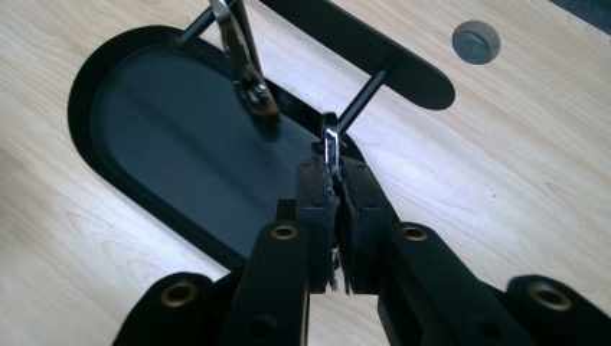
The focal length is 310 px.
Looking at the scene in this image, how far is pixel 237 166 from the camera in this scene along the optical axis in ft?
0.980

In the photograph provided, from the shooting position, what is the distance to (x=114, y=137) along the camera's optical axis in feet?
0.996

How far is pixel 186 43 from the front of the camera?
0.391ft

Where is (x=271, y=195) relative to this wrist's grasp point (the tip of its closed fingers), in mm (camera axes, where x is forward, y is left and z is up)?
(182, 40, -15)

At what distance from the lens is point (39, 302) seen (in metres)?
0.282

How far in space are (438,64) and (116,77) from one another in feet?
1.068

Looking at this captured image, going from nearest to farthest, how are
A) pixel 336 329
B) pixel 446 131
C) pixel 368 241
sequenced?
pixel 368 241 → pixel 336 329 → pixel 446 131

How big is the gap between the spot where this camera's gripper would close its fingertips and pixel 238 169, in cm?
20.0

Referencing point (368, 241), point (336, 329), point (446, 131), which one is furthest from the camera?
point (446, 131)

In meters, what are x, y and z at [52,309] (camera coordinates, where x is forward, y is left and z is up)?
(0.281, 0.228, -0.123)

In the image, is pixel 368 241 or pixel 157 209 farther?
pixel 157 209

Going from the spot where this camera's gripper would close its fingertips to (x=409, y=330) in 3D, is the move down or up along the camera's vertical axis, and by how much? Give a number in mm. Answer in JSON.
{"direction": "down", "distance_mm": 25}

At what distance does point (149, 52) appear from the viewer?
31.5cm

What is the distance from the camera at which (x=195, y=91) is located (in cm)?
31.0

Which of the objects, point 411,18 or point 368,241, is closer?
point 368,241

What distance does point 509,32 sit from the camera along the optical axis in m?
0.322

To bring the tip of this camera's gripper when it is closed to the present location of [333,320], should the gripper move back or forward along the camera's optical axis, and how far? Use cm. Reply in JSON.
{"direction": "forward", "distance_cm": 16.6}

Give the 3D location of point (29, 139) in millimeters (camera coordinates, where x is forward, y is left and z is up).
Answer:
(305, 271, 33)

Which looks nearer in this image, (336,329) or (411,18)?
(336,329)

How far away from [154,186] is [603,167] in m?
0.431

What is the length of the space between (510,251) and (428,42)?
219 mm

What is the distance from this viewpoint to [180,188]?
296 mm

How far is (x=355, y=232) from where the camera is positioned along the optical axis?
7.9cm

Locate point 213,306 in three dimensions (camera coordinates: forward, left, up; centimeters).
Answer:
(5.8, 1.7, -2.5)

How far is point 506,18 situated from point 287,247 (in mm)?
379

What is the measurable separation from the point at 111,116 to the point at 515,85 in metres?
0.403

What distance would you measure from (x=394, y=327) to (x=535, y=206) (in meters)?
0.301
